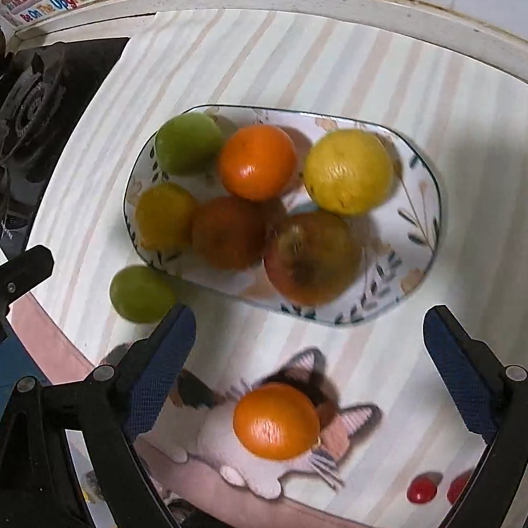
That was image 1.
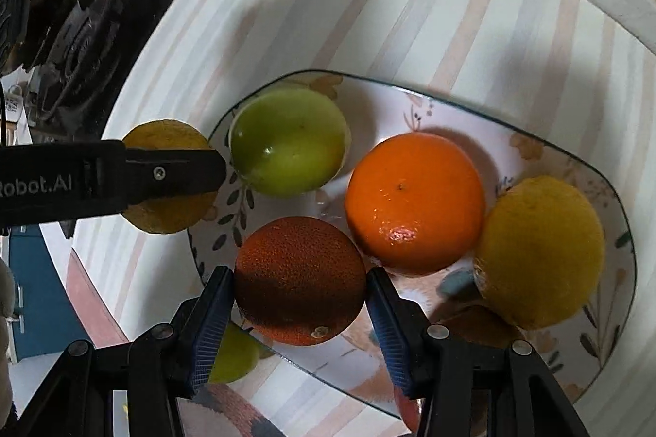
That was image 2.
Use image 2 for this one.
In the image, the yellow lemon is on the right.
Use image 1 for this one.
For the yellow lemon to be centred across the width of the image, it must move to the left.
